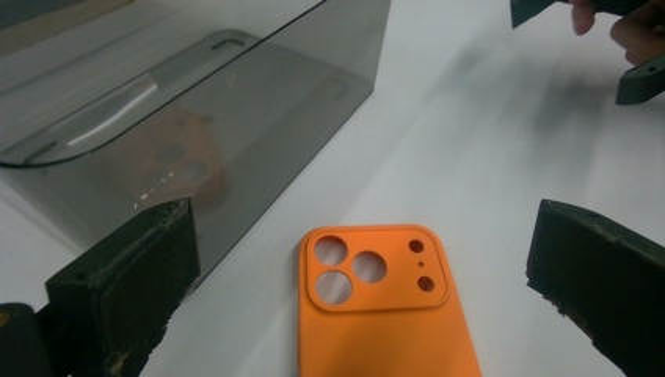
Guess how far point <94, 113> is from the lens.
From the viewpoint of this photo, point <94, 113> is 23.9 cm away.

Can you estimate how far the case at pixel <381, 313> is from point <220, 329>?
The direct distance between point <220, 329> and the case at pixel <381, 313> works out to 7.5 cm.

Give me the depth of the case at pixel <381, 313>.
In camera coordinates, the case at pixel <381, 313> has a depth of 15.2 cm.

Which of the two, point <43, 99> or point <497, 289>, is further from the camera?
Ranking point <43, 99> and point <497, 289> by depth, the farther comes out as point <43, 99>.

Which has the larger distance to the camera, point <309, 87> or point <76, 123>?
For point <309, 87> versus point <76, 123>, the deeper object is point <76, 123>.

